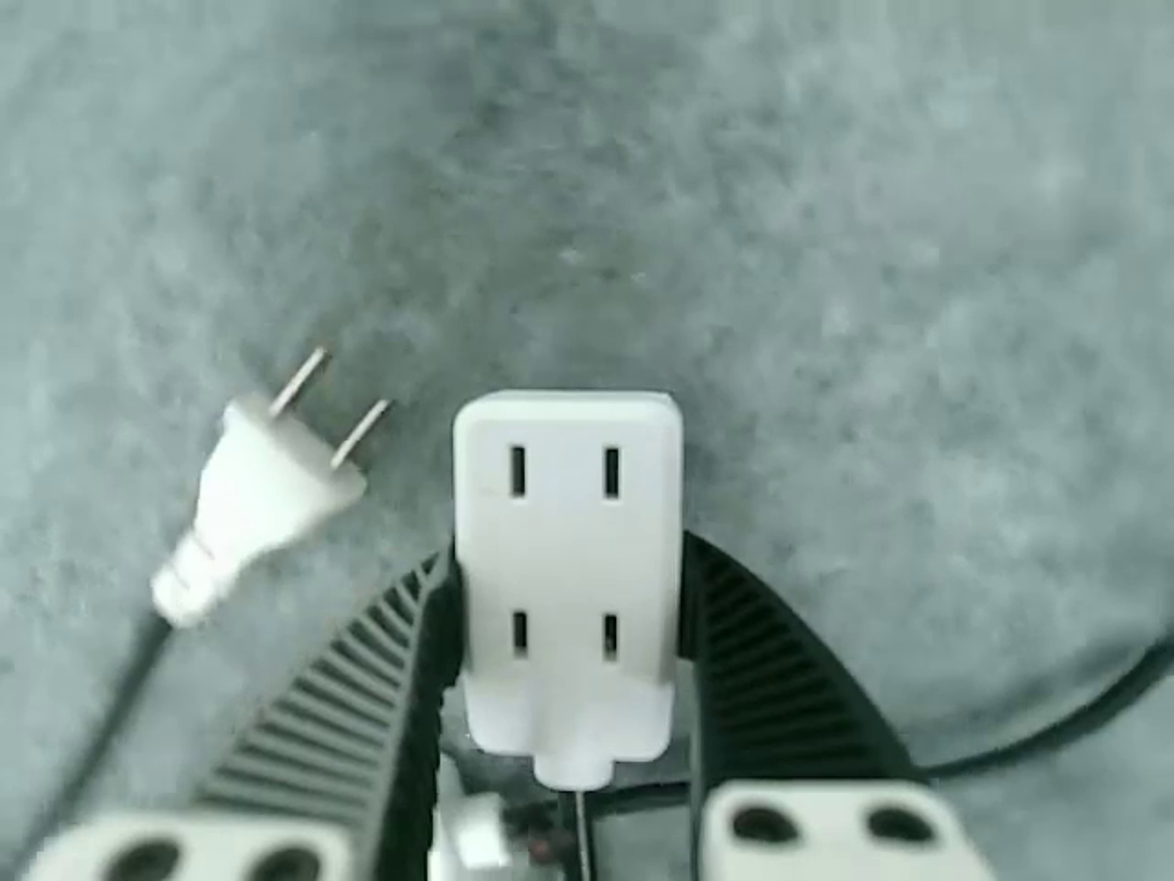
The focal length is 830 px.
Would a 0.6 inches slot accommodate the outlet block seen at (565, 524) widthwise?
no
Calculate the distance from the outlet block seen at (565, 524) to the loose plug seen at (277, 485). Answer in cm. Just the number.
6.0
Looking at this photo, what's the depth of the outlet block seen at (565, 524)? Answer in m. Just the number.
0.111
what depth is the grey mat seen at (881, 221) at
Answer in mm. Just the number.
124
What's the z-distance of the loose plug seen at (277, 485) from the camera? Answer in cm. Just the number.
14.3
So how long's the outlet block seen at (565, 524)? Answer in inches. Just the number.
2.3
